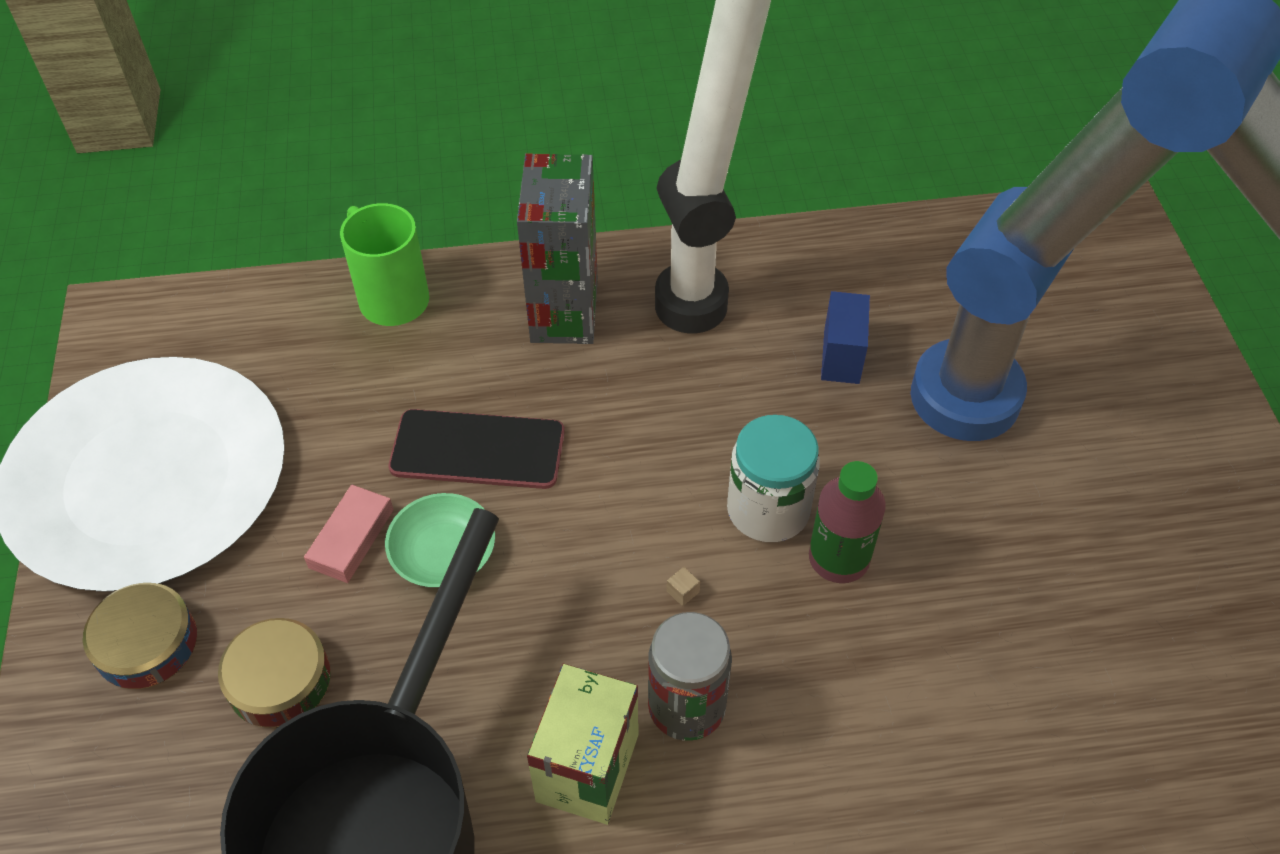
Q: How far into the scene is the point at (310, 591), counting from the camera? Use inches. Roughly is fine. Tell me briefly.
A: Around 44 inches.
Q: Tell me if the jar at (773, 478) is beyond 80 inches from the camera. Answer yes or no.
A: No
Q: Where along the depth axis is the point at (686, 247), counting from the camera? Use inches. Roughly is fine. Tell me briefly.
A: 47 inches or so.
Q: The box at (584, 743) and the cube at (683, 586): how much farther off is the second one? Use inches. Roughly is fine. Tell me briefly.
A: Just about 6 inches.
Q: Does the can at (274, 672) fall at a range of less than 74 inches from the camera? Answer yes or no.
A: Yes
Q: From the camera, how far is the point at (446, 495)? Use inches. Roughly is fine. Tell me briefly.
A: 45 inches.
Q: depth check: the point at (578, 69) vs the point at (392, 615), which is farther
Tell me briefly.
A: The point at (578, 69), I'd say.
Q: What's the z-distance of the point at (398, 434) from the camera? Use inches. Roughly is fine. Tell me briefly.
A: Somewhere near 47 inches.
